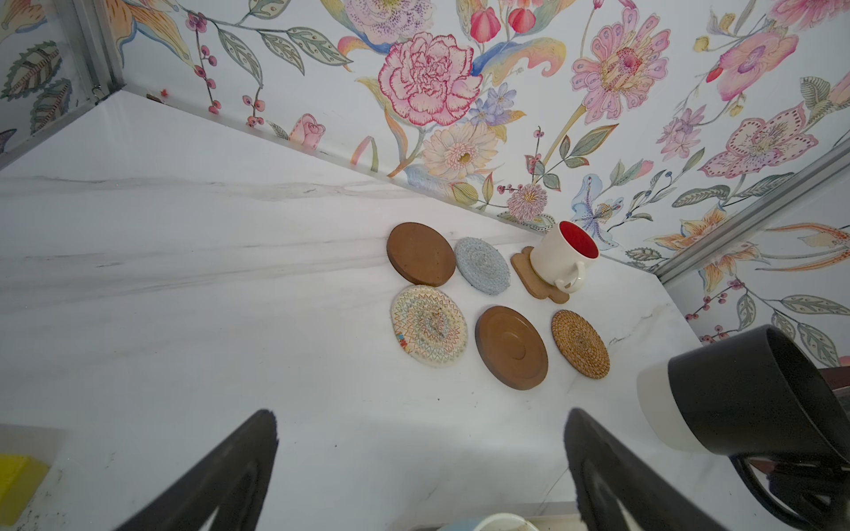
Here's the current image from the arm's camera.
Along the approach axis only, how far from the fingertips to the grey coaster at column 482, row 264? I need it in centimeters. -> Approx. 36.7 centimeters
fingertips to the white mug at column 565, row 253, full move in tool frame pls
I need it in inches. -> Right by 9.0 inches / down by 4.7 inches / forward by 14.3 inches
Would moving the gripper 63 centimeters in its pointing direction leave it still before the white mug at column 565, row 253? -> No
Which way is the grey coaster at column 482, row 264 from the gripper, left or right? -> Right
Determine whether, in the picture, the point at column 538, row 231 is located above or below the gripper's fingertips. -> Above
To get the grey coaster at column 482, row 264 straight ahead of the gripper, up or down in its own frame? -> Down
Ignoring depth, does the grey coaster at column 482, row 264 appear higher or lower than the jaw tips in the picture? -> Higher
